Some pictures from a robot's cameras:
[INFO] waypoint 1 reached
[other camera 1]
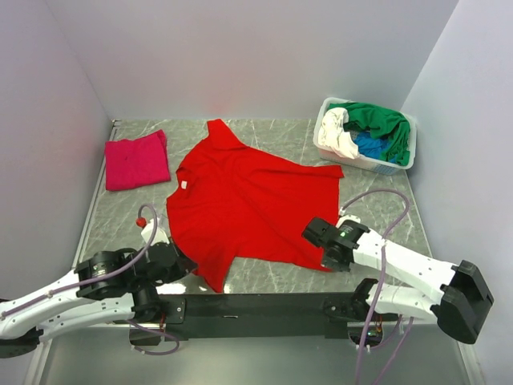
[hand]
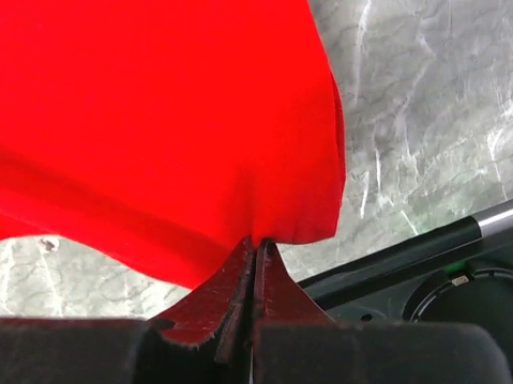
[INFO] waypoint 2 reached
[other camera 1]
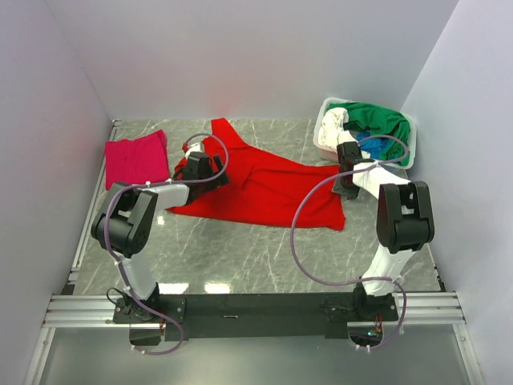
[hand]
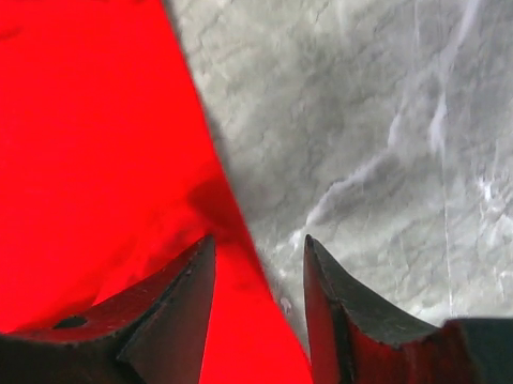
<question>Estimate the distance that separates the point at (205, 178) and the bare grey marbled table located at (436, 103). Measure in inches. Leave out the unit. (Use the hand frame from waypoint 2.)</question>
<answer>3.3</answer>
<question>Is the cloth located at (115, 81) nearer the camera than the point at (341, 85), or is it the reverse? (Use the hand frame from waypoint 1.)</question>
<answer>cloth located at (115, 81)</answer>
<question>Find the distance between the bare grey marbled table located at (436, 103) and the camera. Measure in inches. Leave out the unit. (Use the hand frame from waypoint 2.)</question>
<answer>5.6</answer>
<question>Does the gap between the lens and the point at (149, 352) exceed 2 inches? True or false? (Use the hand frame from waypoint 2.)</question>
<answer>true</answer>
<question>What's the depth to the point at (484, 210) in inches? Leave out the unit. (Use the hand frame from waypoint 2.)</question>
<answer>6.3</answer>
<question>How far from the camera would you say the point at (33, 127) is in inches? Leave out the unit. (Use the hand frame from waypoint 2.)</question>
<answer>5.6</answer>
